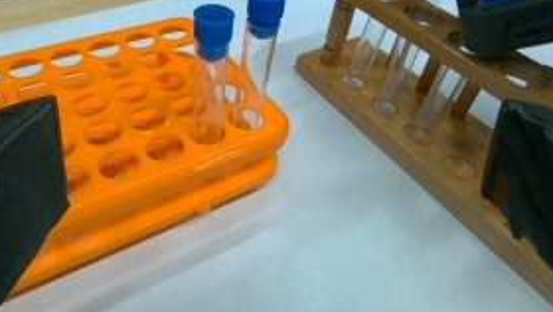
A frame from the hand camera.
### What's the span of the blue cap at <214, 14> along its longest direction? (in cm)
2.2 centimeters

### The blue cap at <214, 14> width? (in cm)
1.5 centimeters

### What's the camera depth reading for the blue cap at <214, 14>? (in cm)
17.3 centimeters

